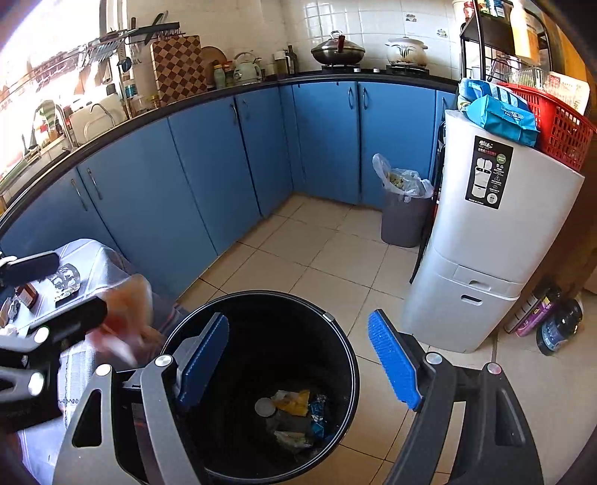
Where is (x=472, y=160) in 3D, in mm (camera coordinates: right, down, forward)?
(319, -171, 304)

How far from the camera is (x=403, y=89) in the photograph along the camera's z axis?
0.762 m

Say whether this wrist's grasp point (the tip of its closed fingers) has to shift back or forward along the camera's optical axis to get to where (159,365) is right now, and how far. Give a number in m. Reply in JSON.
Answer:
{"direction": "back", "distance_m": 0.063}

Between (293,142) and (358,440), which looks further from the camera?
(293,142)

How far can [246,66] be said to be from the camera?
1.075 m

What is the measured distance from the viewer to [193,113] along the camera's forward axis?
0.710 metres

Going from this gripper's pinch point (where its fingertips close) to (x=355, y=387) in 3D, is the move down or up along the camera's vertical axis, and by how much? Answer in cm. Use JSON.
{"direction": "down", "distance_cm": 8.3}

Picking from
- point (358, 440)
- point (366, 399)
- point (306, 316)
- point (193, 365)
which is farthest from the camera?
point (366, 399)

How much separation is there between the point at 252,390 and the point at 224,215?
84.9 centimetres

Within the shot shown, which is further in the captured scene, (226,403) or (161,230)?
(161,230)

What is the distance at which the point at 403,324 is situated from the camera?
0.744m

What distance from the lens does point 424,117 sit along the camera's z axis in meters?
0.799

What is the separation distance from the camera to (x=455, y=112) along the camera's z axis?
0.347 metres

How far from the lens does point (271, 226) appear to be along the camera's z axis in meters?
1.298

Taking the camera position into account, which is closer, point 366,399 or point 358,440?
point 358,440

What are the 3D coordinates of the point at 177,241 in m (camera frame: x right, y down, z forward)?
(-0.499, -0.052, 0.854)

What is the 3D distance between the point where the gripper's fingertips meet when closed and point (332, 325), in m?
0.110

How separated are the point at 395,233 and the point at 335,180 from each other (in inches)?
19.30

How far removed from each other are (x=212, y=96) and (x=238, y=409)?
1.062 meters

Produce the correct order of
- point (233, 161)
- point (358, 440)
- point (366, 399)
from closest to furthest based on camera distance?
point (358, 440)
point (366, 399)
point (233, 161)

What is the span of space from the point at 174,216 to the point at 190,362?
2.888 feet

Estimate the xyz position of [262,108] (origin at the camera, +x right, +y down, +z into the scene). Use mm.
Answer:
(-183, -754, 1008)

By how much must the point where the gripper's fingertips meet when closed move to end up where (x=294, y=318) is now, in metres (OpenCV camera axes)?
(-0.005, 0.043, 0.147)

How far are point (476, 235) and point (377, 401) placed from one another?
550 millimetres

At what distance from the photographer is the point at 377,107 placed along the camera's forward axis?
2.903ft

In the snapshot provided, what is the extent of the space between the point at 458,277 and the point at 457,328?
0.227 metres

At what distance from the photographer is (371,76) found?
794 millimetres
